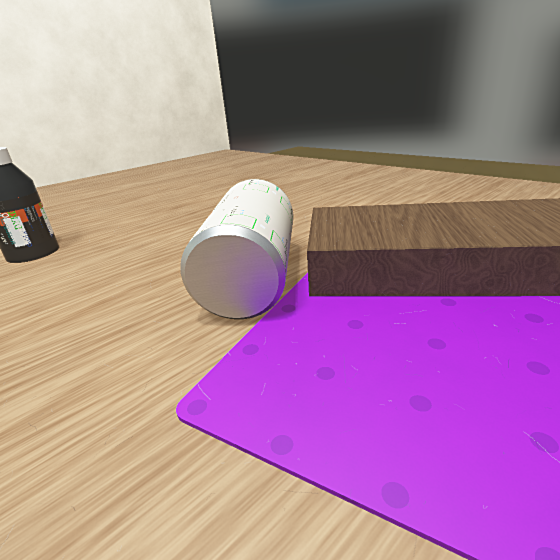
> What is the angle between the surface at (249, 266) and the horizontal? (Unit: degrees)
90°
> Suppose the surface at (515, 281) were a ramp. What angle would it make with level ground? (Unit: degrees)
90°
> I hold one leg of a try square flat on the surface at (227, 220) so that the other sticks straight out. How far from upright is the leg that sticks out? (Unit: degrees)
1°
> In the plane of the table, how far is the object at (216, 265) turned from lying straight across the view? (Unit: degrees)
86°
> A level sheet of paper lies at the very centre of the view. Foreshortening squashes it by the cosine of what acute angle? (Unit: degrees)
62°
